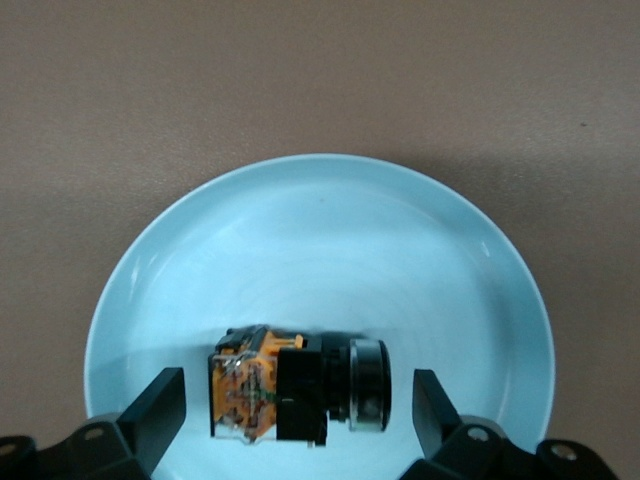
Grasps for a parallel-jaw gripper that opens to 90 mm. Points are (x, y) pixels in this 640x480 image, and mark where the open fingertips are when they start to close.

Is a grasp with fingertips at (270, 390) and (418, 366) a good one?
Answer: No

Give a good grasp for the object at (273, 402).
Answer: [[292, 445], [303, 304]]

